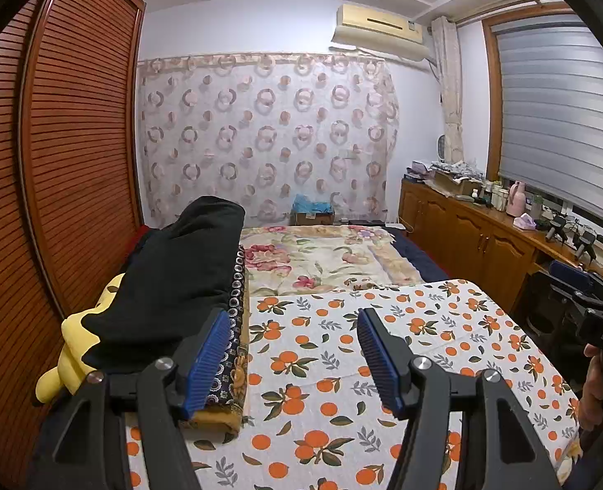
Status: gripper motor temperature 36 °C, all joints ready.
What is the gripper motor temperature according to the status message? The gripper motor temperature is 36 °C.
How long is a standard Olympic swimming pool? A standard Olympic swimming pool is 50 metres long.
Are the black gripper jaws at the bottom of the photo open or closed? The gripper jaws are open.
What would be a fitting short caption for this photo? Robot grippers facing a bed in a bedroom
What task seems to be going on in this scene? The robot seems to be tidying or handling the bedding on a bed.
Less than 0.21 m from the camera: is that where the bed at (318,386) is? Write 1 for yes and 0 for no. 0
